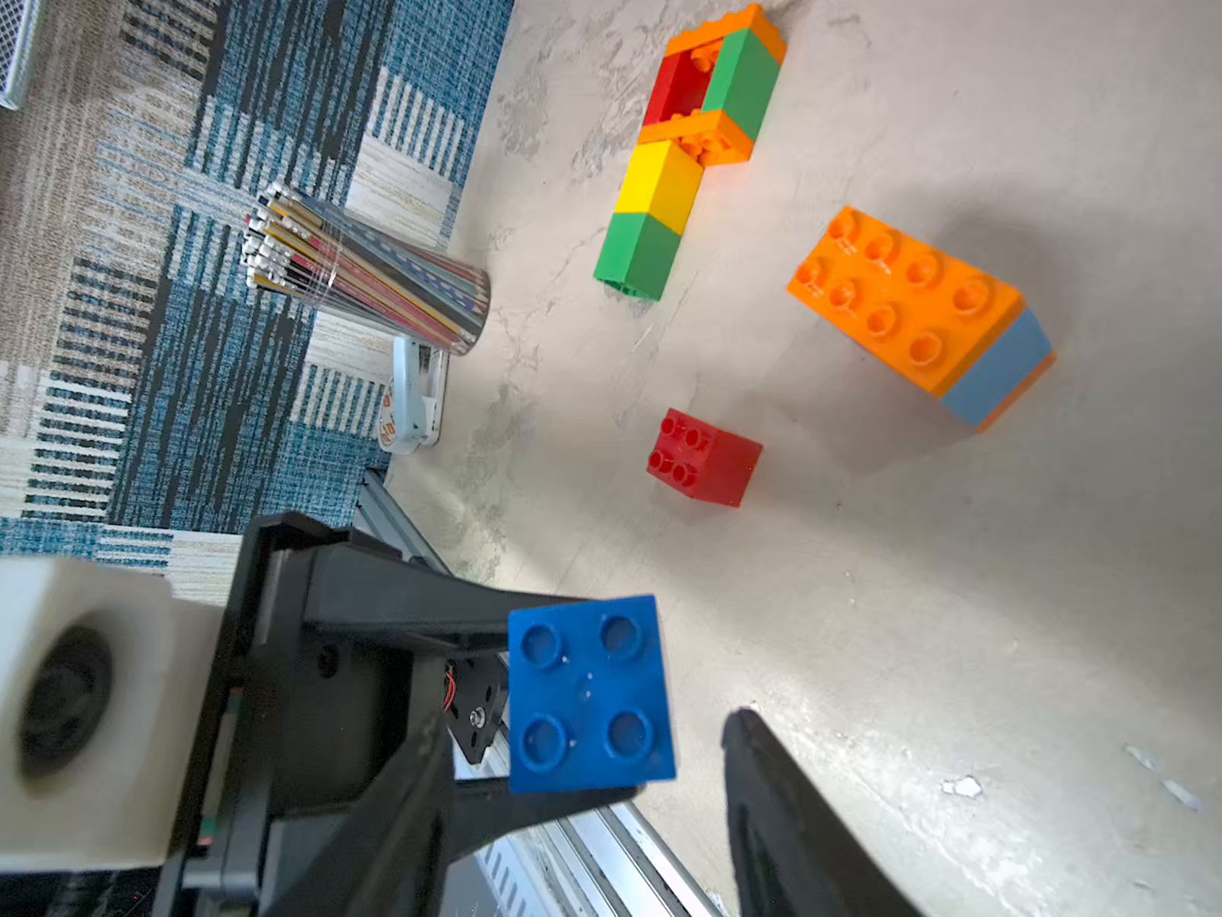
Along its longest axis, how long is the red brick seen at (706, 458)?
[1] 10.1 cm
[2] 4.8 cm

2

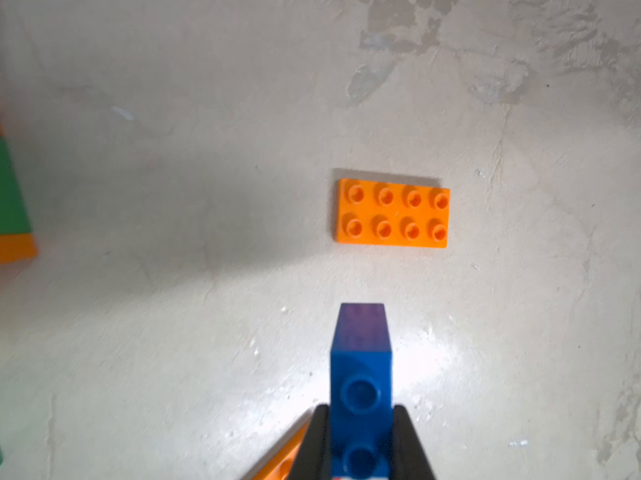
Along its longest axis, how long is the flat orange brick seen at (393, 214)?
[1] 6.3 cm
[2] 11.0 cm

1

